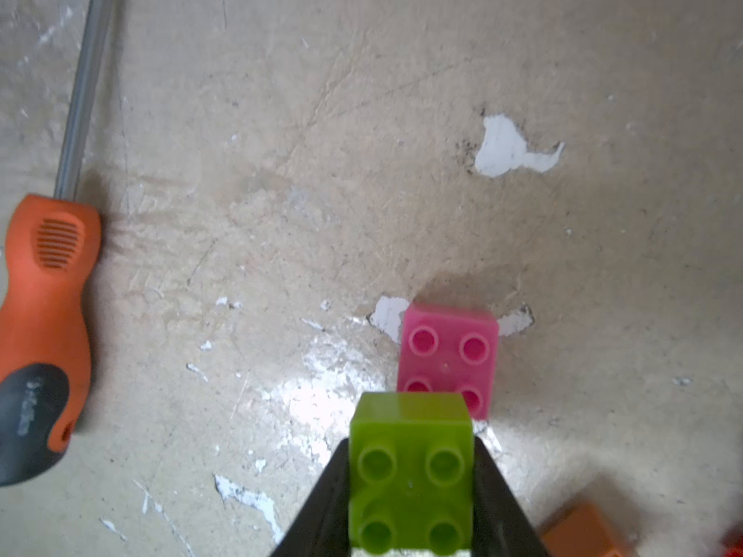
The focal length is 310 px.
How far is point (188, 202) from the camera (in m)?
0.13
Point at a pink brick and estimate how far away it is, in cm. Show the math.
Position in the image: (451, 339)
Edges: (400, 355), (494, 367)
Apparent size = √((494 - 400)² + (367 - 355)²) = 95 px
Physical size ≈ 3.1 cm
Distance from the camera = focal length · physical size / apparent size = 310 · 3.1 / 95 = 10.1 cm
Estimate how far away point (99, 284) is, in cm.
14.0
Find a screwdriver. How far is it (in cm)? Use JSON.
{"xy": [45, 242], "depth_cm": 11.8}
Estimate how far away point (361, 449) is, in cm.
8.0
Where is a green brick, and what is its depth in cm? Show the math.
Position in the image: (410, 430)
Edges: (350, 472), (471, 474)
Apparent size = √((471 - 350)² + (474 - 472)²) = 121 px
Physical size ≈ 3.1 cm
Distance from the camera = focal length · physical size / apparent size = 310 · 3.1 / 121 = 7.9 cm
